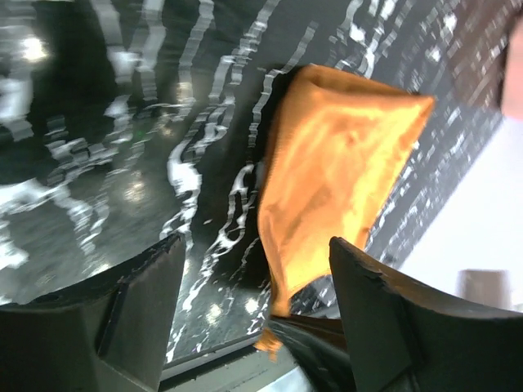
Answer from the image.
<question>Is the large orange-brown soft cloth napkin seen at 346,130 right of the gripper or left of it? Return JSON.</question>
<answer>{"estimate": "right"}</answer>
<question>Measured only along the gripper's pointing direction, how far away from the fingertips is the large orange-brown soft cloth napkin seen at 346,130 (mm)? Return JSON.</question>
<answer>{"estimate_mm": 118}</answer>
